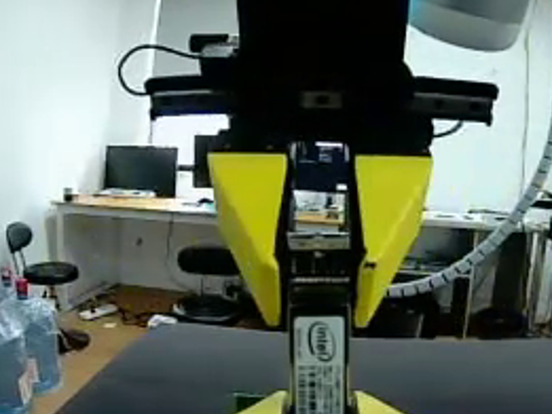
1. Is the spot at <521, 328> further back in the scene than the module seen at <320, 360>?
yes
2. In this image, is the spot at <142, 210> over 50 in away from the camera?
yes
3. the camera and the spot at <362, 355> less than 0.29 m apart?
no
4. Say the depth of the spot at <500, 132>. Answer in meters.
2.758
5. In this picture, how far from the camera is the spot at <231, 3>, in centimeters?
305.8
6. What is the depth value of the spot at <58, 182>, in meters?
2.679
